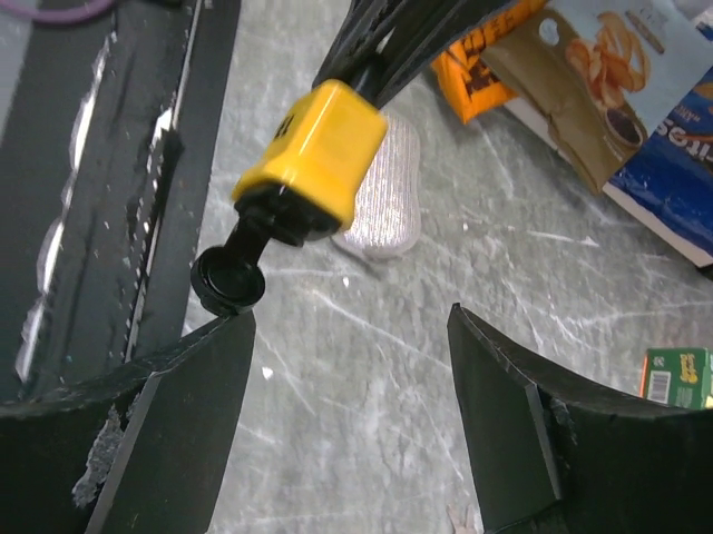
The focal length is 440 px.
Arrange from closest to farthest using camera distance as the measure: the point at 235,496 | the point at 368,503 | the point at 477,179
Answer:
1. the point at 235,496
2. the point at 368,503
3. the point at 477,179

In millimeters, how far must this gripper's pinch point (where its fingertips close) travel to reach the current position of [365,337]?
259

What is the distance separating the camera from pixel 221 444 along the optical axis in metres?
0.118

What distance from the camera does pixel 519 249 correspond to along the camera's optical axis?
1.552 feet

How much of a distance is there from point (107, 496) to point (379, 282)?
0.354m

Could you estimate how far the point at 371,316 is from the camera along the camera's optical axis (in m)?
0.409

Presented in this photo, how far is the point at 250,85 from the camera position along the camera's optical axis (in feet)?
1.366

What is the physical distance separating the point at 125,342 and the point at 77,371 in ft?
0.124

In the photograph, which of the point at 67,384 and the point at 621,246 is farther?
the point at 621,246

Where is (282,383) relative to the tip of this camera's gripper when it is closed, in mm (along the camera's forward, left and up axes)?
(225, 65, -83)

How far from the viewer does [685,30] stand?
504 millimetres

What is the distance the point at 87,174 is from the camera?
0.356 metres

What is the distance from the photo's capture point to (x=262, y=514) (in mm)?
351

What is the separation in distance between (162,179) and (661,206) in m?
0.509

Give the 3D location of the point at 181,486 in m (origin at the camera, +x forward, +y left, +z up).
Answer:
(0.093, 0.039, -0.048)

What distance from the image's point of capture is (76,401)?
0.072 metres

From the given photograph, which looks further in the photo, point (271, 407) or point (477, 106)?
point (477, 106)

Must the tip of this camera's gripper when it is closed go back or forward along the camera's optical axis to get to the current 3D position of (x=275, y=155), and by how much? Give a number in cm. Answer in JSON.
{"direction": "back", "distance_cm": 3.5}

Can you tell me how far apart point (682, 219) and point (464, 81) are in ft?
0.924

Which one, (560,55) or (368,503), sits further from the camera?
(560,55)

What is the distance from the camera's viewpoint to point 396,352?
41.0 cm

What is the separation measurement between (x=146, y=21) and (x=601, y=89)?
0.460 m

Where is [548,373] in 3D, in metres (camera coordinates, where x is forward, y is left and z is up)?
(0.089, -0.038, -0.022)

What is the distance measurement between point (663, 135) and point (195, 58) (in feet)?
1.674

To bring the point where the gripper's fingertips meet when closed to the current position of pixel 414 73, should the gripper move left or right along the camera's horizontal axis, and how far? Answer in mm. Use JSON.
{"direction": "right", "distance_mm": 20}

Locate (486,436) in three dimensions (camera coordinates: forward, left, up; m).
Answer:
(0.104, -0.029, -0.041)

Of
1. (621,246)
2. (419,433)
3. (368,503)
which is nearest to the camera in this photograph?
(368,503)
